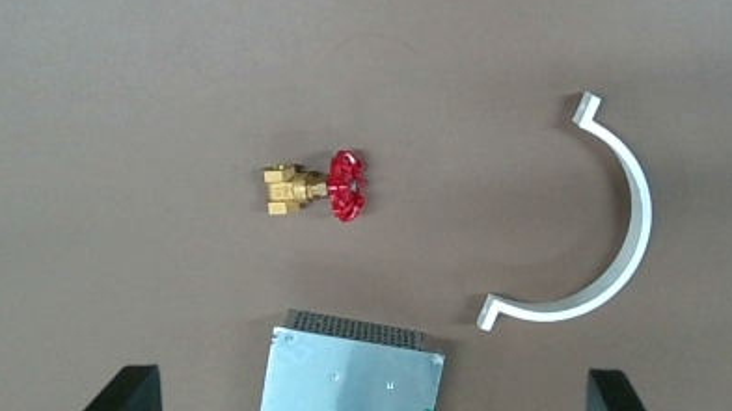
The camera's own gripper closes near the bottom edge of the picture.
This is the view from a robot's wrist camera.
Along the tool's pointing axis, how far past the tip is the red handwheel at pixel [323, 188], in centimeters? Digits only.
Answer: 36.8
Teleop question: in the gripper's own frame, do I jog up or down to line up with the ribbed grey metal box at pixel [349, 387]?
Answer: down
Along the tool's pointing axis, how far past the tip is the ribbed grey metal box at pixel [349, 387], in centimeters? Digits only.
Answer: 36.5
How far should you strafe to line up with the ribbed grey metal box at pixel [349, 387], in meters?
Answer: left 0.043
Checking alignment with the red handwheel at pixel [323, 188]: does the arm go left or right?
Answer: left
